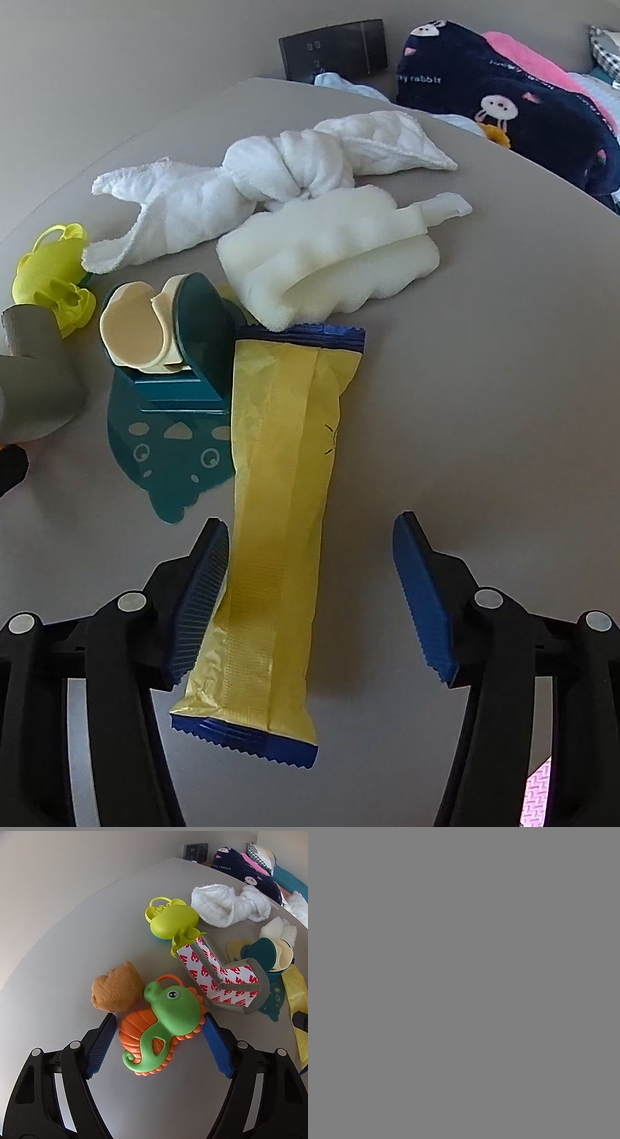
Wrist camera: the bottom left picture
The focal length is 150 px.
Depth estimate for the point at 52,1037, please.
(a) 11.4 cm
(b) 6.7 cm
a

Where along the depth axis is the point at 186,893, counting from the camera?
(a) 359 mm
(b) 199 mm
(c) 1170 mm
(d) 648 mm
b

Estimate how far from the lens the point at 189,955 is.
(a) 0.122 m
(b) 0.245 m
a

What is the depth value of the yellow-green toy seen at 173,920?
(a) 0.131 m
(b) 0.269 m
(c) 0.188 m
a

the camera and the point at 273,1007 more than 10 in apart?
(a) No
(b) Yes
a

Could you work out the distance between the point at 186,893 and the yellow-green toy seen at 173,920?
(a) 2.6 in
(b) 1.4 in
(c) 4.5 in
c

